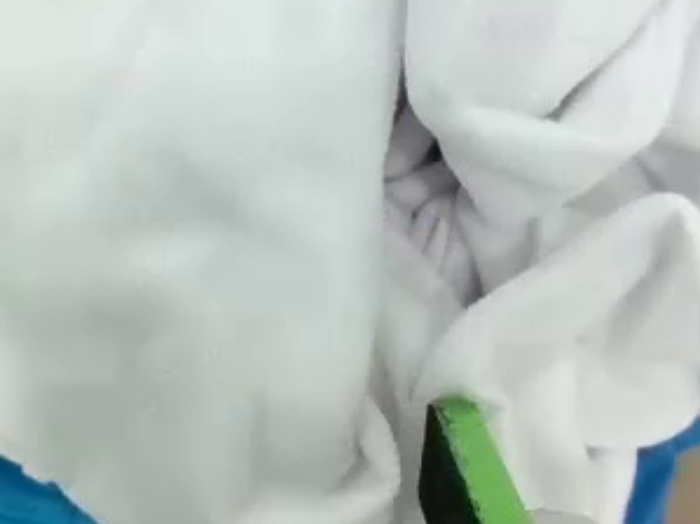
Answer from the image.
the spot at pixel 652,382/the spot at pixel 76,87 farther from lens: the spot at pixel 652,382
the spot at pixel 162,228 depth estimate: 4.6 inches
the spot at pixel 47,267 z-depth: 4.7 inches
the spot at pixel 228,253 distance to camera: 4.7 inches
